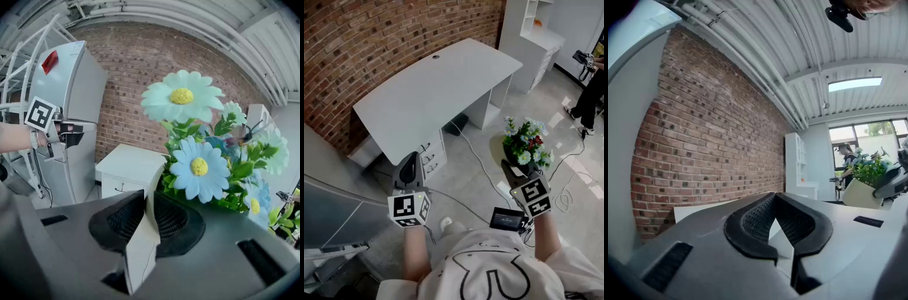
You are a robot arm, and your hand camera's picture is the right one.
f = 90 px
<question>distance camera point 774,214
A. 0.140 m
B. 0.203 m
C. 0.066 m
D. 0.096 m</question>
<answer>D</answer>
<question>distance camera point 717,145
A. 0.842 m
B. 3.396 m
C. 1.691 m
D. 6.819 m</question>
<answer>A</answer>
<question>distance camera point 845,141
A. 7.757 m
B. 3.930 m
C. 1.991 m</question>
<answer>C</answer>
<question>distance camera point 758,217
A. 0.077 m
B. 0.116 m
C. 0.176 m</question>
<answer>A</answer>
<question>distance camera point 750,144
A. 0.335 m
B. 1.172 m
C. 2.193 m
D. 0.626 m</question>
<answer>B</answer>
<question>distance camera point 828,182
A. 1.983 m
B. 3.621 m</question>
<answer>A</answer>
